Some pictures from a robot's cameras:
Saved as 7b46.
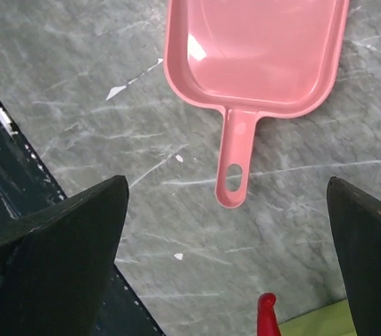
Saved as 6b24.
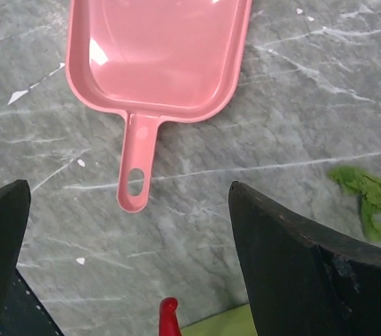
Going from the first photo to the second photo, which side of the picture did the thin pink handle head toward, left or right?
left
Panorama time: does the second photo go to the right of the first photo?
yes
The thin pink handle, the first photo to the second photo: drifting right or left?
left
